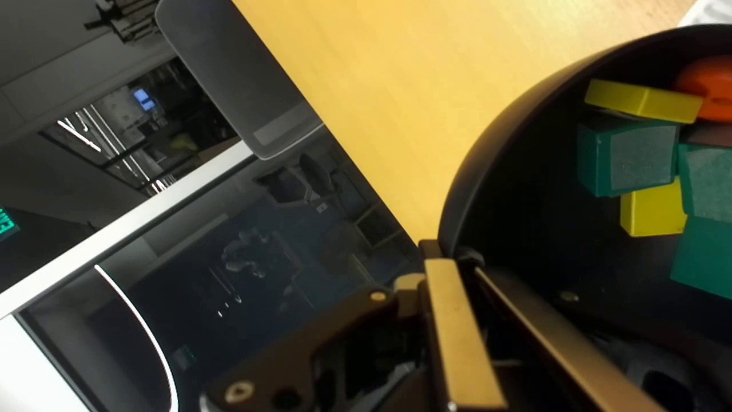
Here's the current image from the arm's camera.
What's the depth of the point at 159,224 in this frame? Around 3.11 metres.
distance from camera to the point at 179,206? Around 3.02 metres.
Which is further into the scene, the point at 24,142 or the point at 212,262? The point at 24,142.
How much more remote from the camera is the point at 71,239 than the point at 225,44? Around 2.99 metres.
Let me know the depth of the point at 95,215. Around 4.31 metres.
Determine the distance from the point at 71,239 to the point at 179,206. Around 1.89 metres.
